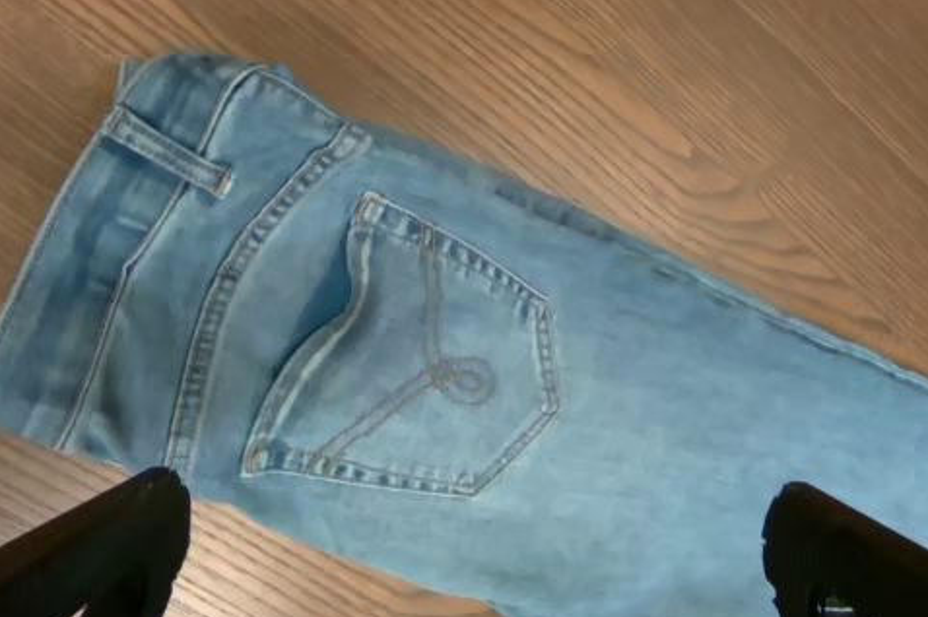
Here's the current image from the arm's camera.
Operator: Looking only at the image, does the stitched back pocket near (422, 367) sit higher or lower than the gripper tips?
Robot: In the image, the stitched back pocket near (422, 367) appears higher than the gripper tips.
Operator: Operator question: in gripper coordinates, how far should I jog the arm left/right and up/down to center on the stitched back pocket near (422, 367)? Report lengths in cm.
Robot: Go 3.2 centimetres left and 12.0 centimetres down.
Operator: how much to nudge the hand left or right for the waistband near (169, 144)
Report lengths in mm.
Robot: Looks like 152 millimetres left.
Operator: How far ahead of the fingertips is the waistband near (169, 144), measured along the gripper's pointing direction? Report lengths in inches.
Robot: 9.2 inches from the fingertips.
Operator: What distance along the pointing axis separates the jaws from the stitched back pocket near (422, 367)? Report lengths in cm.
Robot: 21.6 centimetres forward.
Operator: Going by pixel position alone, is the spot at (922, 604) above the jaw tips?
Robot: No.
